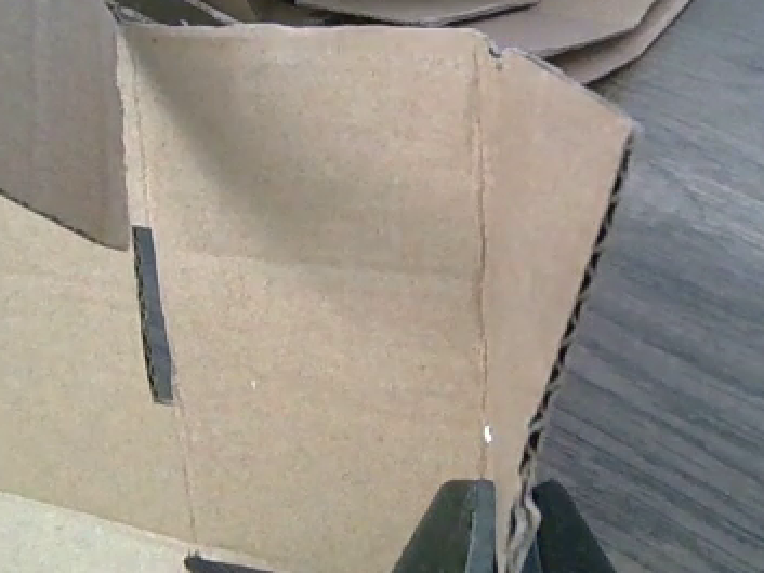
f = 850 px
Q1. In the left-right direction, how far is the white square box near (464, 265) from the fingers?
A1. not found

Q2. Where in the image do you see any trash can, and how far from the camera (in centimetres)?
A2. no trash can in view

